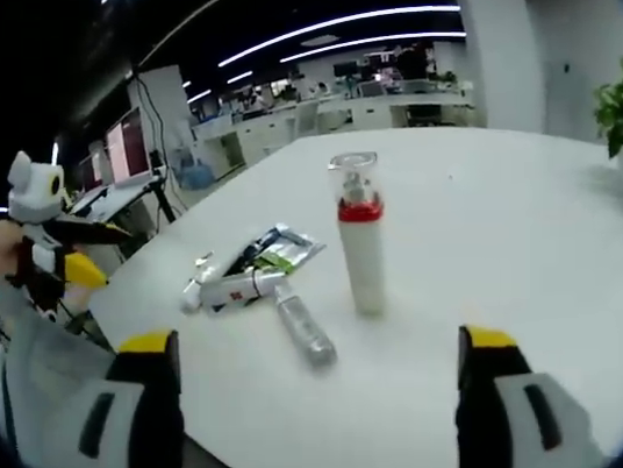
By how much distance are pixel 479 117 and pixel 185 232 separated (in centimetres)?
291.4

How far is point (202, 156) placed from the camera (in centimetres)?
344.9

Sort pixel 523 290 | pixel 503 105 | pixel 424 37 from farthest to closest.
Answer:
pixel 424 37
pixel 503 105
pixel 523 290

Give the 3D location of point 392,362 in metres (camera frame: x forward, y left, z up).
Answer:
(0.199, -0.075, -0.122)

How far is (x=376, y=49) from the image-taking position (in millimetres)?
4328

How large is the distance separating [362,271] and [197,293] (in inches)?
9.29

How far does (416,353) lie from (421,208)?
0.274 m

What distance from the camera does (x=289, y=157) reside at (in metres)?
0.896

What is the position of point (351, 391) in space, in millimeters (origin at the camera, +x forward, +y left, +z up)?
(185, -35, -143)

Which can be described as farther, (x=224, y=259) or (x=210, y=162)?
(x=210, y=162)

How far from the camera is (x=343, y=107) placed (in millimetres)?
2312

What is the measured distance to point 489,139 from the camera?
0.658m

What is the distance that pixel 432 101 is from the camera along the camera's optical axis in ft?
6.153

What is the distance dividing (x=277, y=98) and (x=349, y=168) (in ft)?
18.447

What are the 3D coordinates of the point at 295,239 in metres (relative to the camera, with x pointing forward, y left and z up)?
(0.407, 0.026, -0.009)

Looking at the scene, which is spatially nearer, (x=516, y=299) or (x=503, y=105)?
(x=516, y=299)

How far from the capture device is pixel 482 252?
0.275 meters

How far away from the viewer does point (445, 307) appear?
229 mm

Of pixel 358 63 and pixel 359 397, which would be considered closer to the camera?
pixel 359 397

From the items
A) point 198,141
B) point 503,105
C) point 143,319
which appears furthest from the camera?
point 198,141

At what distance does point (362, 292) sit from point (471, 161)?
1.749 ft

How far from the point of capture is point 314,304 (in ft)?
0.939

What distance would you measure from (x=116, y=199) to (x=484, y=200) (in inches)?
38.58
